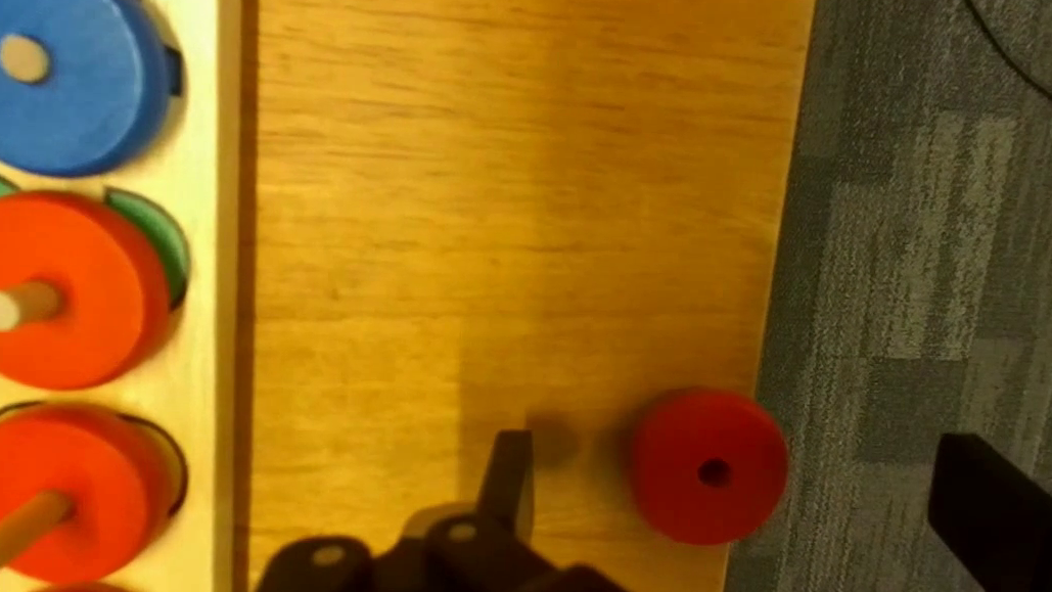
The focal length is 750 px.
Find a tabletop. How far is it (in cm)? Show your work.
Location: (510, 242)
Edge pixels: (254, 297), (765, 307)
Span in pixels = √((765 − 254)² + (307 − 297)²) = 511 px
Actual span ≈ 11.2 cm
Depth = focal length × actual span / span in pixels = 750 × 11.2 / 511 = 16.4 cm
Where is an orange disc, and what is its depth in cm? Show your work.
Location: (693, 446)
Edge pixels: (623, 466), (787, 466)
Span in pixels = 787 − 623 = 164 px
Actual span ≈ 3.7 cm
Depth = focal length × actual span / span in pixels = 750 × 3.7 / 164 = 16.9 cm
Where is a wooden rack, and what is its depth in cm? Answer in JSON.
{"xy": [188, 381], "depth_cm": 15.2}
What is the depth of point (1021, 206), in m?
1.071
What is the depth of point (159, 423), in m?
0.154
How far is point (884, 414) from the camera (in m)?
1.141
